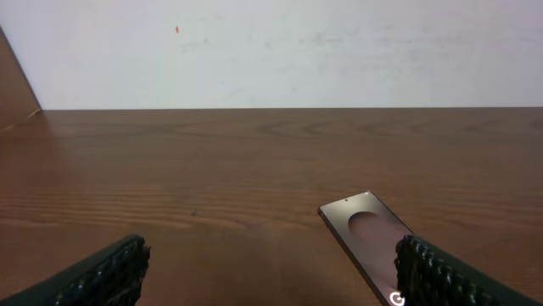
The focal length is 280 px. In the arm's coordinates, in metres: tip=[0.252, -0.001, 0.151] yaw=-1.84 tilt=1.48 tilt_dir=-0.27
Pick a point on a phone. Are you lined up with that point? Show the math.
Phone: at (365, 225)
Where the gripper would land if it went straight down: below the image
Gap right in the image ≈ 0.101 m
Gap up in the image ≈ 0.159 m
Image right, in the arm's axes = (cos(yaw), sin(yaw)) = (cos(-1.84), sin(-1.84)) = (-0.266, -0.964)
Image up, in the arm's axes = (-sin(yaw), cos(yaw)) = (0.964, -0.266)
Move = gap right * image right + gap up * image up = 0.101 * (-0.266, -0.964) + 0.159 * (0.964, -0.266) = (0.126, -0.140) m
New position = tip + move = (0.252, -0.001) + (0.126, -0.140) = (0.378, -0.141) m
Length of the move = sqrt(0.126^2 + (-0.140)^2) = 0.188 m
Lined up (within 0.02 m)? 0.188 >= 0.02, so no
